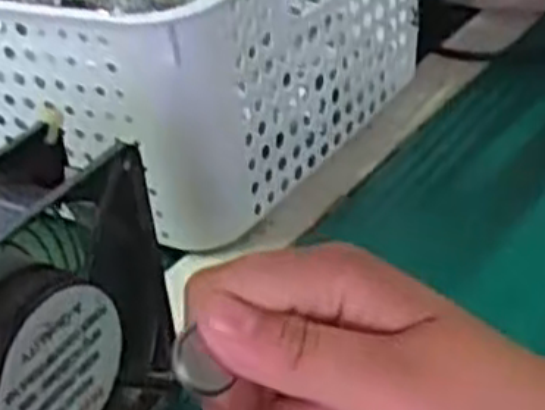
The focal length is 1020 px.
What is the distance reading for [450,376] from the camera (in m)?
0.254

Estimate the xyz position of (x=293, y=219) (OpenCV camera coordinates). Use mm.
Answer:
(11, 8, 526)

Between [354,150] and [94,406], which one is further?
[354,150]

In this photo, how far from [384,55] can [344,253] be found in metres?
0.331

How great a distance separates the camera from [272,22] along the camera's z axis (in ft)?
1.588

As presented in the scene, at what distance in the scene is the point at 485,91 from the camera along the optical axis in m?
0.622

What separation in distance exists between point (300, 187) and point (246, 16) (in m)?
0.108

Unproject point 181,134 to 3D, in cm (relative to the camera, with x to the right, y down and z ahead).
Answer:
(-4.0, -3.1, 46.2)

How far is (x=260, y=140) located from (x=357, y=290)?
0.764 feet

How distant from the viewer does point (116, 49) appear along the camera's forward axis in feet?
1.443

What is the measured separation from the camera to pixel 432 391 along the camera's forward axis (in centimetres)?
25.3

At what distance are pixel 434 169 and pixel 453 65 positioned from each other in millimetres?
110

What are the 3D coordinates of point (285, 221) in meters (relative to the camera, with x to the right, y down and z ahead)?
(0.007, 0.009, 0.523)

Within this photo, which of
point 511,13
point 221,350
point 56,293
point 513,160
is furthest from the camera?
point 511,13

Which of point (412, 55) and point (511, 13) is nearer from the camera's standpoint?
point (412, 55)

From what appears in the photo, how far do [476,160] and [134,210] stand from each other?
0.869ft

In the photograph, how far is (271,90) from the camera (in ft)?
1.623

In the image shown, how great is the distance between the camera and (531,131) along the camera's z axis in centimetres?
58.4

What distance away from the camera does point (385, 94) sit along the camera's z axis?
59.7cm

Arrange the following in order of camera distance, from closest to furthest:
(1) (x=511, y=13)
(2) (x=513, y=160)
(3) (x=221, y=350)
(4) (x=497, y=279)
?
(3) (x=221, y=350)
(4) (x=497, y=279)
(2) (x=513, y=160)
(1) (x=511, y=13)

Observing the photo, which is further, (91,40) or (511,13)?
(511,13)

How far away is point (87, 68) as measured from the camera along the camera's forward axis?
45.5 cm

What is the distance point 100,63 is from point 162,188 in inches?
2.58
